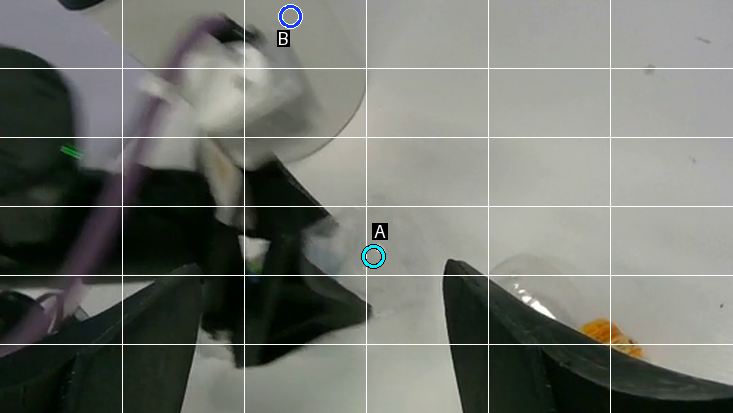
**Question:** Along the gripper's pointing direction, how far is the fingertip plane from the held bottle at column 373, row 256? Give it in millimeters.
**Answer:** 174 mm

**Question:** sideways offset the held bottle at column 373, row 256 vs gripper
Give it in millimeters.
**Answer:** right: 33 mm

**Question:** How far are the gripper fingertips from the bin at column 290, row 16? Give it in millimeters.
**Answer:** 360 mm

